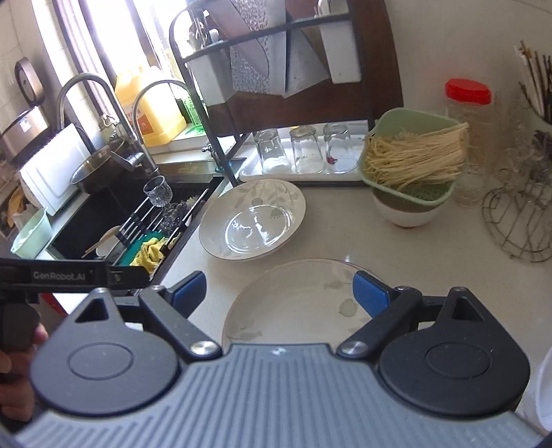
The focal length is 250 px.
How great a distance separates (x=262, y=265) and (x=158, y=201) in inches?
15.90

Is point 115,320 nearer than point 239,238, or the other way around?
point 115,320

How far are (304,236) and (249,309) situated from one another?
149 millimetres

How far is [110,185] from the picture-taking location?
85.8 centimetres

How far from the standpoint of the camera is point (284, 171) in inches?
20.60

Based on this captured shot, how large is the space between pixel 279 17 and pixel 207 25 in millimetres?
127

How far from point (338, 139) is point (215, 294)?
0.346 meters

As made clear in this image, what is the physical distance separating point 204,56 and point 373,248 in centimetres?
39.3

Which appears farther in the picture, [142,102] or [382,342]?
[142,102]

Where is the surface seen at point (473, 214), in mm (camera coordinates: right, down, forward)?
(313, 7, 324)

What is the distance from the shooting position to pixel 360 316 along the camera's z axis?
0.264 meters

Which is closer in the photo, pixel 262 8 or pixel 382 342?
pixel 382 342

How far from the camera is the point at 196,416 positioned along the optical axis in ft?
0.106

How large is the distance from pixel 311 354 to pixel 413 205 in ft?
0.922

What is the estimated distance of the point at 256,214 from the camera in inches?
17.99

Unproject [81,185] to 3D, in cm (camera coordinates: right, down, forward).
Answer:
(-74.5, -9.2, 73.7)

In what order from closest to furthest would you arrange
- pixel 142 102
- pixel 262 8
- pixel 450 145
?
pixel 450 145 → pixel 262 8 → pixel 142 102

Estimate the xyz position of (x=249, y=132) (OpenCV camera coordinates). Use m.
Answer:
(-0.066, -0.167, 0.529)

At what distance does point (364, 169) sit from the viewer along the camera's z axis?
330mm

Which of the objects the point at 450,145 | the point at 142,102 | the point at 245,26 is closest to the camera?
the point at 450,145

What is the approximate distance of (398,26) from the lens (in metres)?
0.332

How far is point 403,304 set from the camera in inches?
2.92

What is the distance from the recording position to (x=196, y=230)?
1.550 feet
